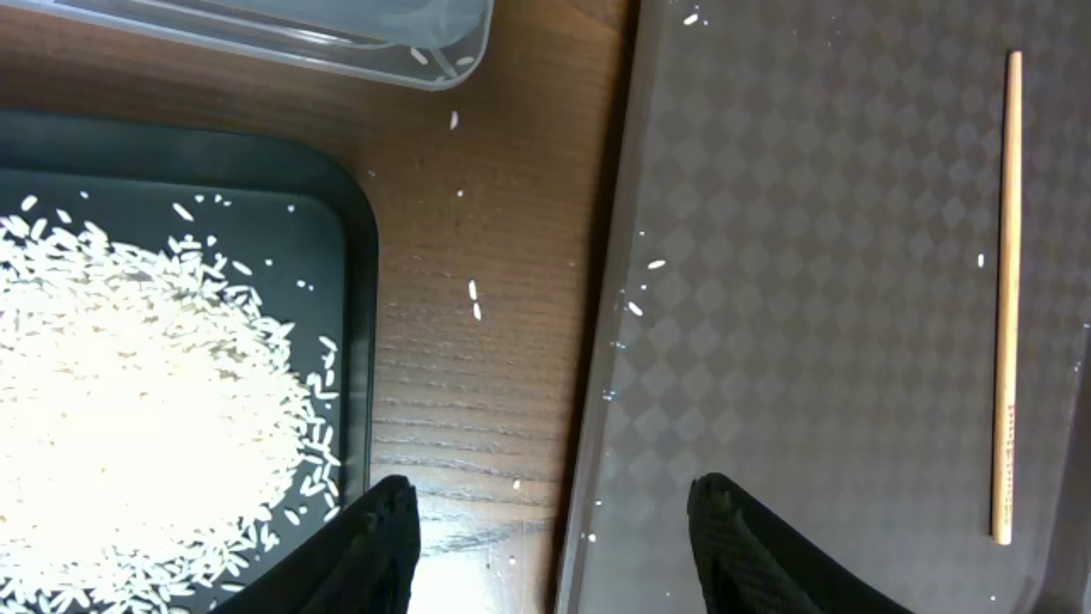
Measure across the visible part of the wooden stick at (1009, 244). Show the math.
Physical size ~ 24.3 cm
Endpoints: (1000, 544), (1015, 52)
Apparent size = sqrt((1015 - 1000)**2 + (544 - 52)**2) = 492 px
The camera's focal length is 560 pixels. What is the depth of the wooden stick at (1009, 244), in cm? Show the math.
Depth = focal length * physical size / apparent size = 560 * 24.3 / 492 = 27.7 cm
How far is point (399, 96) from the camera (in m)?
0.185
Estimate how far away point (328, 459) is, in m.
0.185
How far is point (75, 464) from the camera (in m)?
0.163
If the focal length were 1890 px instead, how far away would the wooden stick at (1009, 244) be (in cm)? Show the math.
Depth = focal length * physical size / apparent size = 1890 * 24.3 / 492 = 93.3 cm
